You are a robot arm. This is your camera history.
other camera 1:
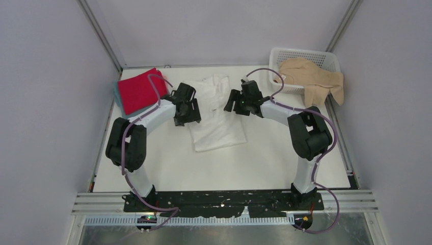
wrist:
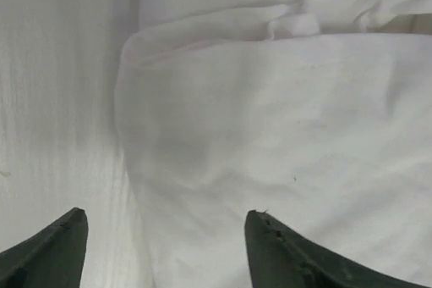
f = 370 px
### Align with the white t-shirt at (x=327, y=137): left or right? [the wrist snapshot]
right

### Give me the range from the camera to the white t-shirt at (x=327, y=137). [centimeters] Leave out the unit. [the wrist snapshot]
19.4

